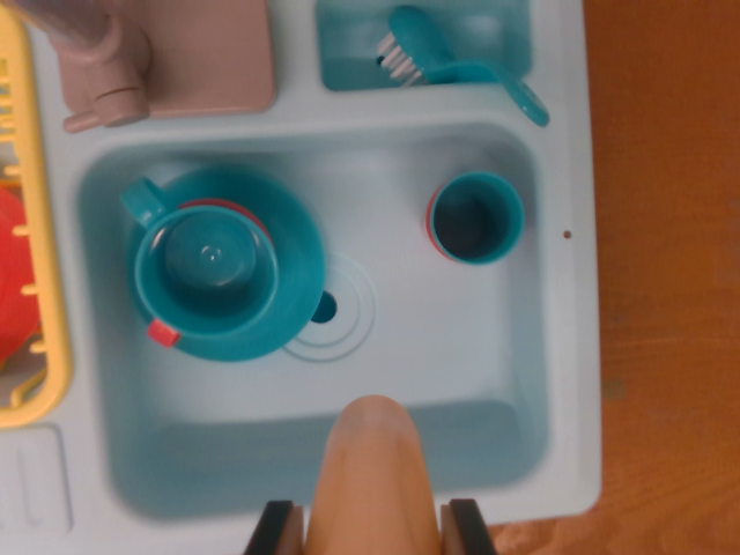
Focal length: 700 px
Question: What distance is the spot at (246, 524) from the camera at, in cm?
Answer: roughly 33.3 centimeters

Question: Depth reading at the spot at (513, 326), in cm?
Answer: roughly 36.9 centimeters

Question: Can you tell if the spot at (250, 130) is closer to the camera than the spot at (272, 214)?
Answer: yes

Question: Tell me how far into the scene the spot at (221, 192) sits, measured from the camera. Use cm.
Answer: roughly 35.6 centimeters

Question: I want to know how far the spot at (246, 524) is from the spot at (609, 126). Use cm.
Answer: roughly 29.2 centimeters

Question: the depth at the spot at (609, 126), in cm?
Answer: roughly 40.9 centimeters

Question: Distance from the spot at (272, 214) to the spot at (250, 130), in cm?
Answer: roughly 6.5 centimeters

